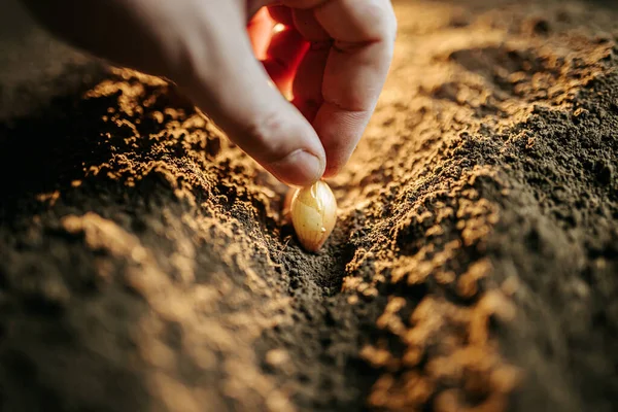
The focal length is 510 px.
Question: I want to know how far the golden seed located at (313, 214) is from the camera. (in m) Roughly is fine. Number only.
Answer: 0.16

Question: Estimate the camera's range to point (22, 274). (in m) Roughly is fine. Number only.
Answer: 0.12

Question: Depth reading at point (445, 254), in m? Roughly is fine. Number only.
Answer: 0.13

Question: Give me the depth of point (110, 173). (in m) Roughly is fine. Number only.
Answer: 0.14

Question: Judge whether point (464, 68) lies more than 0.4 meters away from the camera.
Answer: No.

